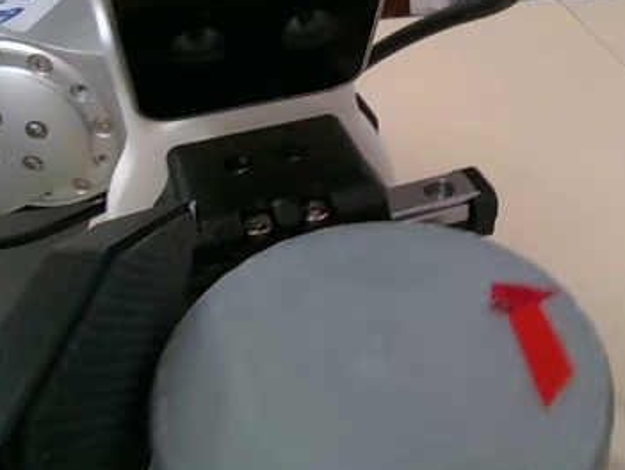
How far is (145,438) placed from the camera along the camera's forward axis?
78 mm

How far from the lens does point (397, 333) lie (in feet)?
0.260

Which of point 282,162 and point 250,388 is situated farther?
point 282,162

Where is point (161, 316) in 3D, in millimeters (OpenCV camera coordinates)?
(-17, 9, 84)

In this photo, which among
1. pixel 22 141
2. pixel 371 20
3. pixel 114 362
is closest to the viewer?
pixel 114 362

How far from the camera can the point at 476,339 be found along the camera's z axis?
0.078 metres

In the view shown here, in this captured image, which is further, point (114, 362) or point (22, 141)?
point (22, 141)

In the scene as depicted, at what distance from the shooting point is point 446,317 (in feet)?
0.264

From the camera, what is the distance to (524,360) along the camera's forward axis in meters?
0.076

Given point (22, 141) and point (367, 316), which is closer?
point (367, 316)

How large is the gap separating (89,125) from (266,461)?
16.5 centimetres

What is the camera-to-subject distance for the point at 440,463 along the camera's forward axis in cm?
6.8

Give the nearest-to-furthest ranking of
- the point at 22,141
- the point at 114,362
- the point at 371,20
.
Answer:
the point at 114,362 → the point at 371,20 → the point at 22,141

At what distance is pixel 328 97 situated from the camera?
15.3 centimetres

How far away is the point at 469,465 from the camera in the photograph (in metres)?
0.067

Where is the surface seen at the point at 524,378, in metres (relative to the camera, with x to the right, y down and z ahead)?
(0.023, 0.015, 0.074)

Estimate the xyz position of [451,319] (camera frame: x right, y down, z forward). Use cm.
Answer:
(1.6, 1.0, 8.0)

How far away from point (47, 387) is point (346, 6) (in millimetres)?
84

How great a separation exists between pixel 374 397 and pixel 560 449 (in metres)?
0.019

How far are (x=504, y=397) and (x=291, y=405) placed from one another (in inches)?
0.87

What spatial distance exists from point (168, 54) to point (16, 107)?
0.105 metres

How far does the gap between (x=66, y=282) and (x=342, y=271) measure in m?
0.032

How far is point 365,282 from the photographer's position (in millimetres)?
86
